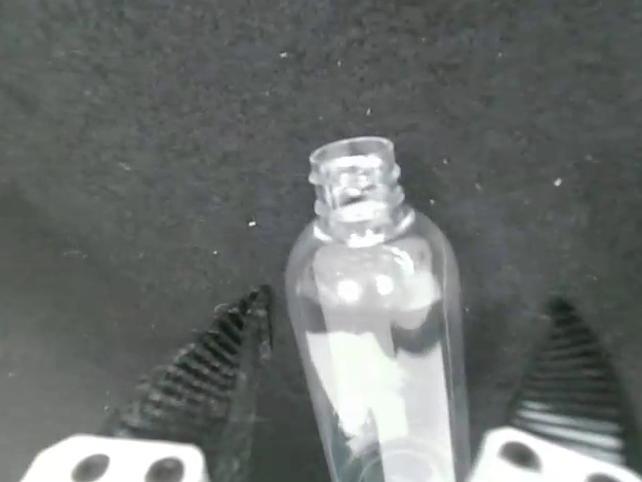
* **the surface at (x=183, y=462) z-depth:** 7.6 centimeters
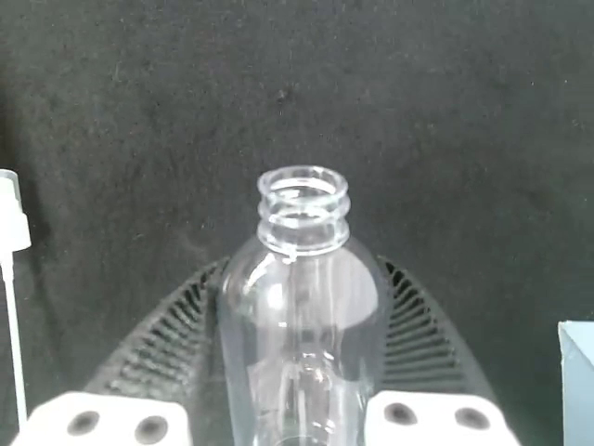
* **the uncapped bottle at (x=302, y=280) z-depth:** 10.5 centimeters
